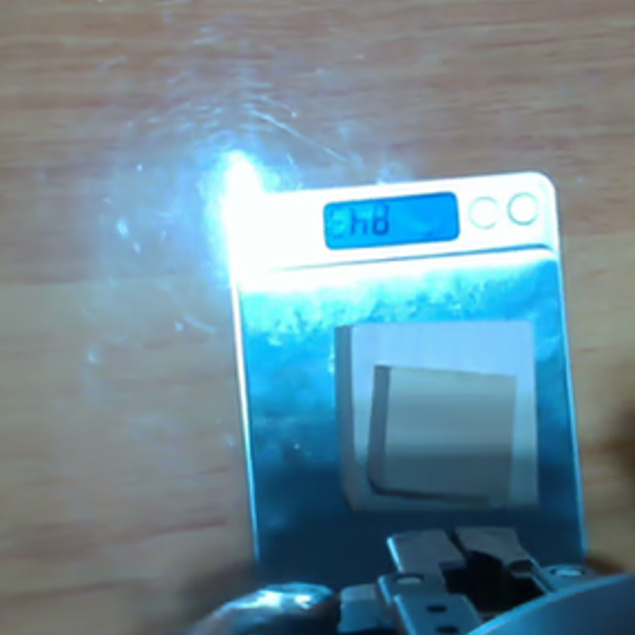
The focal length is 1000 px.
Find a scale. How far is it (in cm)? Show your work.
Pixel: (394, 275)
Edge pixels: (241, 395), (567, 367)
Apparent size = √((567 − 241)² + (395 − 367)²) = 327 px
Actual size ≈ 10.3 cm
Depth = focal length × actual size ÷ apparent size = 1000 × 10.3 ÷ 327 = 31.5 cm
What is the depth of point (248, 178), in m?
0.329
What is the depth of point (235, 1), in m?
0.330
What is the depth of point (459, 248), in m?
0.317
